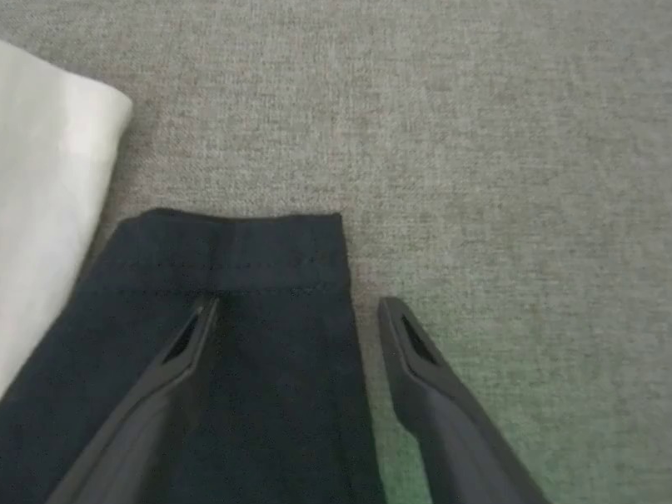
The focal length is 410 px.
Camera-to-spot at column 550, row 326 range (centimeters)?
11.0
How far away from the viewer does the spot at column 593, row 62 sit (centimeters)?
13.8
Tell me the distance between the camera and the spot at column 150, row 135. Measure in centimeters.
11.3
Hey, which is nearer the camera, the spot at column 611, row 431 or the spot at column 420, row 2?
spot at column 611, row 431
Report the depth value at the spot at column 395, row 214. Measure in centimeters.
11.2
